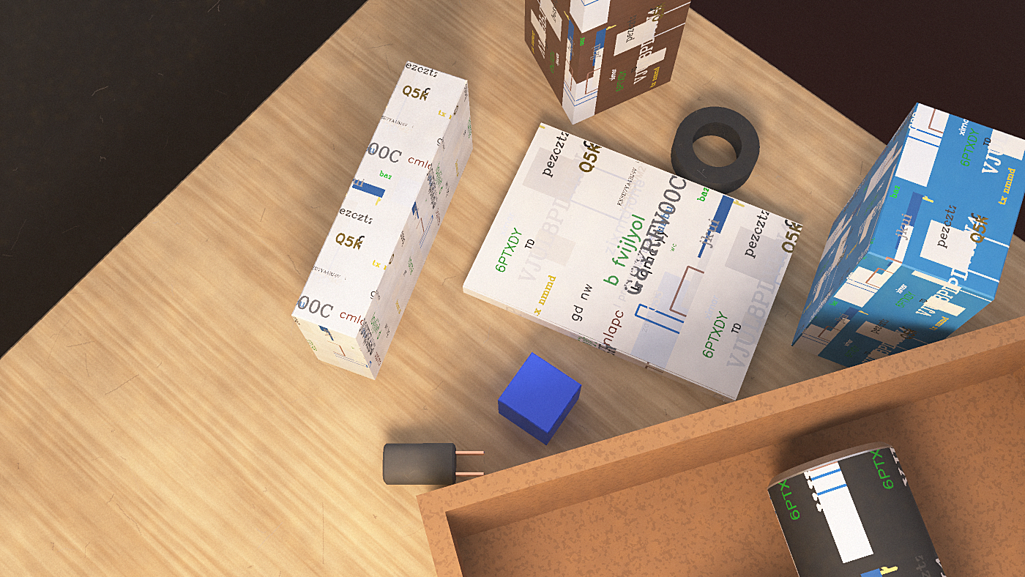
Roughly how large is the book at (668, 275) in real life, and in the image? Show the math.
Physical size: about 18.1 cm
Edge pixels: (499, 209), (768, 315)
Size in the image = sqrt((768 - 499)^2 + (315 - 209)^2) = 289 px
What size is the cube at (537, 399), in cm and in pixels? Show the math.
Physical size: about 4.0 cm
Edge pixels: (519, 426), (558, 370)
Size in the image = sqrt((558 - 519)^2 + (426 - 370)^2) = 68 px
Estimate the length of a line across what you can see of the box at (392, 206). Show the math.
Physical size: about 18.7 cm
Edge pixels: (327, 362), (448, 74)
Size in the image = sqrt((448 - 327)^2 + (362 - 74)^2) = 312 px
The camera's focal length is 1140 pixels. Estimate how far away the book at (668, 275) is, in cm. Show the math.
Distance = focal length * physical size / size in the image = 1140 * 18.1 / 289 = 71.4 cm
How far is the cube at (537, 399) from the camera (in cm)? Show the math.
Distance = focal length * physical size / size in the image = 1140 * 4.0 / 68 = 67.1 cm
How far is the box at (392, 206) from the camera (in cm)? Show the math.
Distance = focal length * physical size / size in the image = 1140 * 18.7 / 312 = 68.3 cm
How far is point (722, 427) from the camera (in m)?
0.574
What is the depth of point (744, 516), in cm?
67.5
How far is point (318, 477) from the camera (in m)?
0.686
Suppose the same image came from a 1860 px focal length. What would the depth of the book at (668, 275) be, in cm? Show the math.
Distance = focal length * physical size / size in the image = 1860 * 18.1 / 289 = 116.5 cm
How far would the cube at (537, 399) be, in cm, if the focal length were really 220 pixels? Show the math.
Distance = focal length * physical size / size in the image = 220 * 4.0 / 68 = 12.9 cm
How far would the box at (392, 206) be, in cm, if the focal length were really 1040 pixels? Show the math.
Distance = focal length * physical size / size in the image = 1040 * 18.7 / 312 = 62.3 cm
